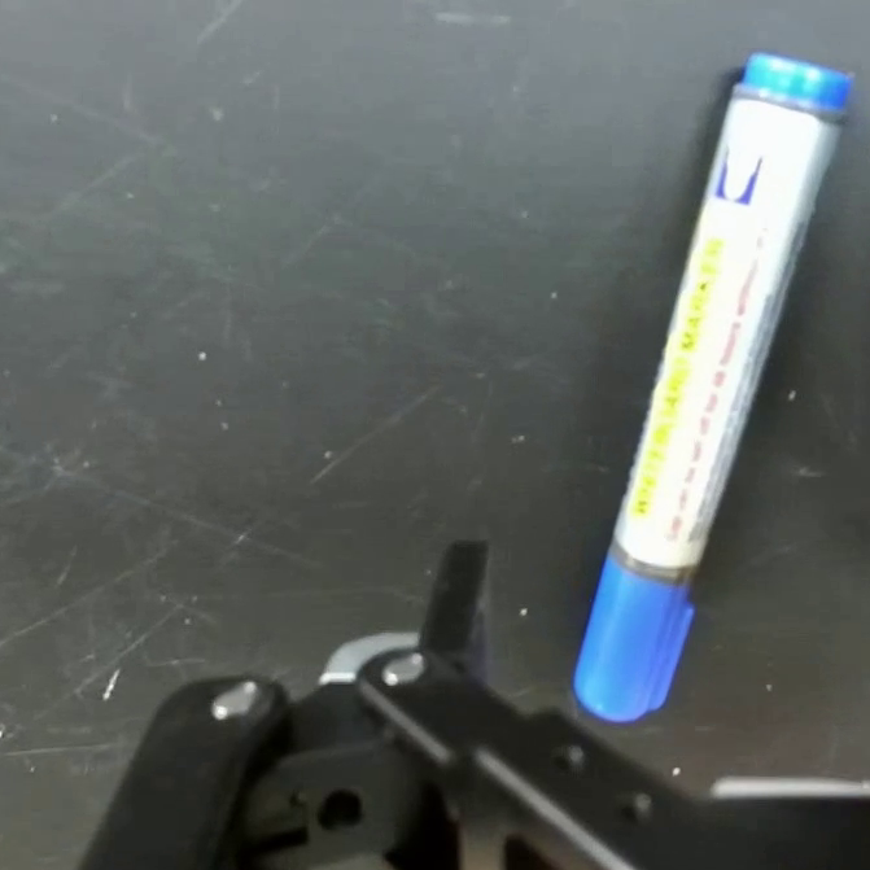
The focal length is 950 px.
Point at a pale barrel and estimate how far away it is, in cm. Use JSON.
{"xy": [725, 323], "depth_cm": 16.1}
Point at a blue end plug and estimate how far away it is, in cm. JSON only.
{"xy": [798, 84], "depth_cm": 14.6}
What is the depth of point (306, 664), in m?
0.207
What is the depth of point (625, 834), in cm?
8.1
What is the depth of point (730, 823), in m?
0.080
